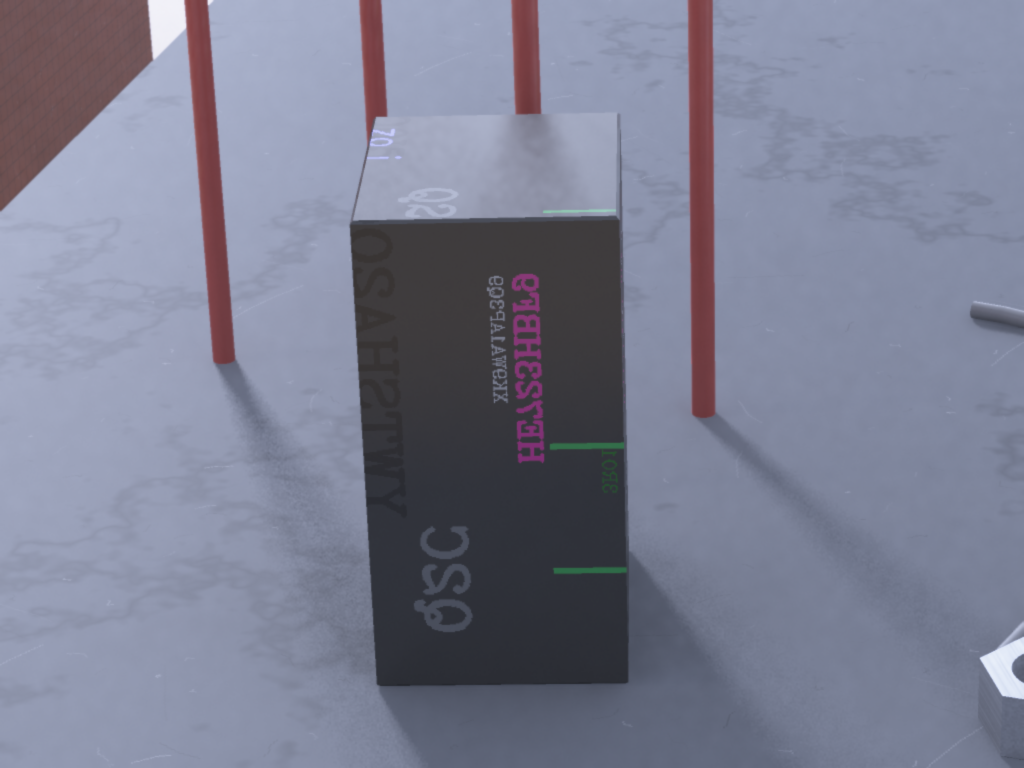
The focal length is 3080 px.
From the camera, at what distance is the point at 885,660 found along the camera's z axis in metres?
0.787

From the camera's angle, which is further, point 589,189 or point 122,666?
point 122,666

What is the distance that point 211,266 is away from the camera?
957 millimetres

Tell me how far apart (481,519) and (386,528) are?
0.078 ft

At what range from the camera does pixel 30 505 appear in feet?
2.902

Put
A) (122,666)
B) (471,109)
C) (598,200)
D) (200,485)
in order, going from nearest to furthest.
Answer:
1. (598,200)
2. (122,666)
3. (200,485)
4. (471,109)

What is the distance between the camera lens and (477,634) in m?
0.776

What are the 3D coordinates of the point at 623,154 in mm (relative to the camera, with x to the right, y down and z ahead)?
(41, -84, 1131)

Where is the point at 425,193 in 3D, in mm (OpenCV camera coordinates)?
(-21, -46, 746)

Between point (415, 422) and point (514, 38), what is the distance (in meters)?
0.127

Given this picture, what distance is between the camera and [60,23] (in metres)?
2.255

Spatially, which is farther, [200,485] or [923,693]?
[200,485]

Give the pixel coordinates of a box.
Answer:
(494,398)

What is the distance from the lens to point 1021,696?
73.6 cm

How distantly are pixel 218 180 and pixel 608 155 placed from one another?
0.214 meters

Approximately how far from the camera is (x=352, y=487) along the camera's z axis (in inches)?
34.97

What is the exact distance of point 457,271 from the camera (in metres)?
0.735

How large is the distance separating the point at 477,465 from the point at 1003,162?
413 millimetres
